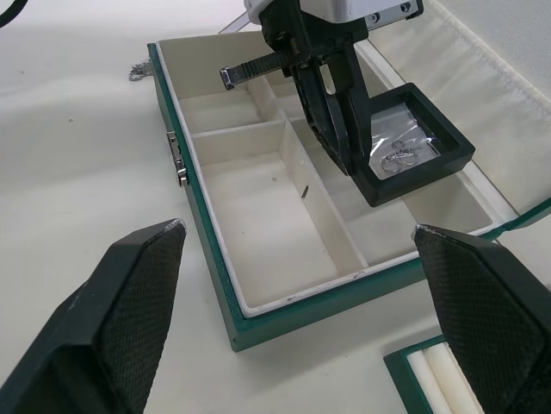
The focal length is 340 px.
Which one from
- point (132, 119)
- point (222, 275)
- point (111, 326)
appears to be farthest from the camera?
point (132, 119)

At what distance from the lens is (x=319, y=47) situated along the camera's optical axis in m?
0.182

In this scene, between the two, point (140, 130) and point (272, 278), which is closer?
point (272, 278)

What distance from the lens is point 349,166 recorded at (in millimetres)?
214

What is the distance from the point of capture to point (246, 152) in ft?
0.882

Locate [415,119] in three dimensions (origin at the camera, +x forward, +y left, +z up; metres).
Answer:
(0.233, -0.098, 0.061)

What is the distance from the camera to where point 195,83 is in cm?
28.9

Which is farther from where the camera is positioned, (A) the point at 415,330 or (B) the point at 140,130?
(B) the point at 140,130

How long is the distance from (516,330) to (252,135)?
21.7 centimetres

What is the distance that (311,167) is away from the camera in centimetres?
23.9

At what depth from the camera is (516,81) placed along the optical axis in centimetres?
20.4

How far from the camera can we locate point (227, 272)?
16.9 cm

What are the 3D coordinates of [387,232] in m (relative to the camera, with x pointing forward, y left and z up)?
(0.243, -0.082, -0.019)

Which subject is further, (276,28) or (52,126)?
(52,126)

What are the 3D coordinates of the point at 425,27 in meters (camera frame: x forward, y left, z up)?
(0.251, -0.115, 0.135)

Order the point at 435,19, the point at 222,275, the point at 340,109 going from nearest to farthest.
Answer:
the point at 222,275 → the point at 340,109 → the point at 435,19

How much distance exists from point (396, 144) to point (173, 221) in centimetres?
17.5

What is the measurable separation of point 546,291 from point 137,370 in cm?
8.2

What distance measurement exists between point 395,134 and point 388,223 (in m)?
0.065

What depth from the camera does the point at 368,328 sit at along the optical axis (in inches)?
8.61

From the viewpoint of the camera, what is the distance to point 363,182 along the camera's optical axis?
0.208 meters

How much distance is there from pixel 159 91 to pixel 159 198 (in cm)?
8.4

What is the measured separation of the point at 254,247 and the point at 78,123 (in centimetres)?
18.1
